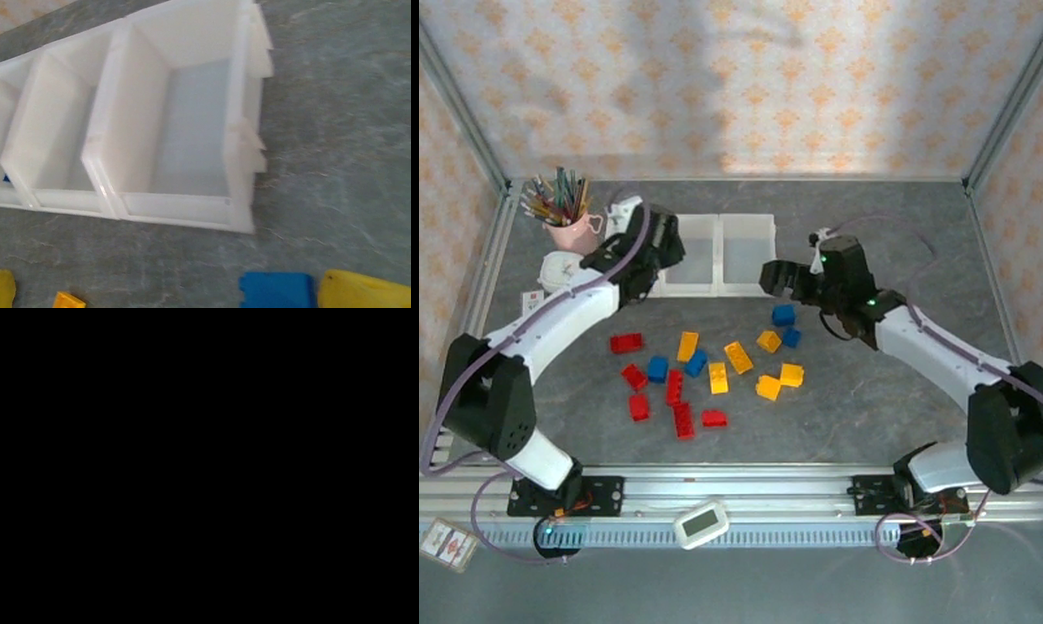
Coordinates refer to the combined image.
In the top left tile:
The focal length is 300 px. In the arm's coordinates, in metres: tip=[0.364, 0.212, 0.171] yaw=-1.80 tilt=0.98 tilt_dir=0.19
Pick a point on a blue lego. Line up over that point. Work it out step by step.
Blue lego: at (278, 300)
Where the gripper would land: (268, 292)
Offset right in the image ≈ 0.006 m
Offset up in the image ≈ -0.004 m
Image right, in the arm's axes = (cos(yaw), sin(yaw)) = (cos(-1.80), sin(-1.80)) = (-0.227, -0.974)
Image up, in the arm's axes = (-sin(yaw), cos(yaw)) = (0.974, -0.227)
Move = offset right × image right + offset up × image up = 0.006 × (-0.227, -0.974) + (-0.004) × (0.974, -0.227) = (-0.005, -0.005) m
Goal = tip + move = (0.364, 0.212) + (-0.005, -0.005) = (0.359, 0.207) m
Length of the move = √((-0.005)² + (-0.005)²) = 0.007 m
Lined up already (within 0.02 m)? 0.007 < 0.02, so yes
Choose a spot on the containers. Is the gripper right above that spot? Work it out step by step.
Containers: at (110, 104)
Where the gripper would land: (268, 292)
Offset right in the image ≈ -0.098 m
Offset up in the image ≈ 0.147 m
Image right, in the arm's axes = (cos(yaw), sin(yaw)) = (cos(-1.80), sin(-1.80)) = (-0.227, -0.974)
Image up, in the arm's axes = (-sin(yaw), cos(yaw)) = (0.974, -0.227)
Move = offset right × image right + offset up × image up = -0.098 × (-0.227, -0.974) + 0.147 × (0.974, -0.227) = (0.165, 0.062) m
Goal = tip + move = (0.364, 0.212) + (0.165, 0.062) = (0.529, 0.274) m
Length of the move = √(0.165² + 0.062²) = 0.176 m
Lined up (within 0.02 m)? 0.176 ≥ 0.02, so no
